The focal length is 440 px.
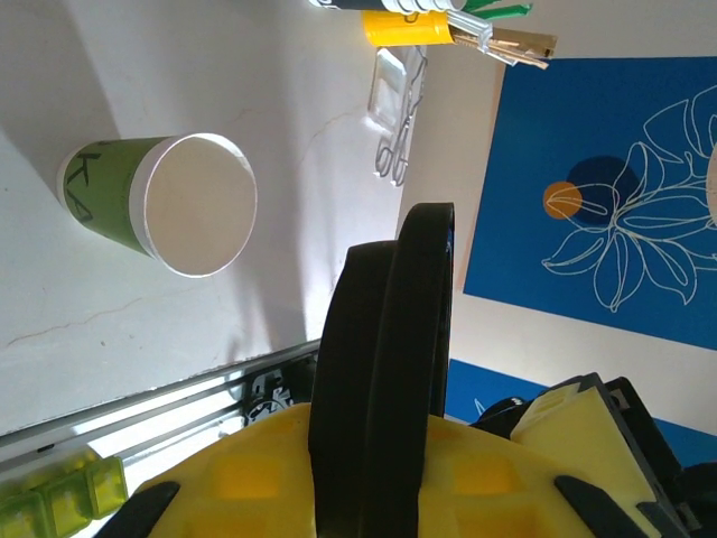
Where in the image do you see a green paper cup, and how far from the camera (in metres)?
(168,207), 0.284 metres

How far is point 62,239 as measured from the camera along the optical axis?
0.301 m

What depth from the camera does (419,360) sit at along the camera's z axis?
0.206ft

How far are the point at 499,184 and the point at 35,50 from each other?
0.670 m

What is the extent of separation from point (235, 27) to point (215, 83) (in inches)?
2.20

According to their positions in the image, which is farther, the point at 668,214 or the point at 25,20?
the point at 668,214

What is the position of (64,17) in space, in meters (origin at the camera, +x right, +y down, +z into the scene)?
(-0.186, -0.158, 0.275)

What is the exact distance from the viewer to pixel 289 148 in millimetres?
494

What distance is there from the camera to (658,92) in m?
0.662

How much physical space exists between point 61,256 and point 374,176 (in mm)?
466

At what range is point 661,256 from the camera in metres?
0.671

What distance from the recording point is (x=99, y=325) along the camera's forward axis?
337 mm

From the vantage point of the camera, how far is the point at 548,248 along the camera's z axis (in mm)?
740

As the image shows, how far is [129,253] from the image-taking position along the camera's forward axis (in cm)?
34.7

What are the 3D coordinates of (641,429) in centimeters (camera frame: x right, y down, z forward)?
(11.7, 6.7, 18.0)

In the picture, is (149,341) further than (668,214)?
No

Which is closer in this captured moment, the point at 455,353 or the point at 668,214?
the point at 668,214

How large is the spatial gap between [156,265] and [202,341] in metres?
0.100
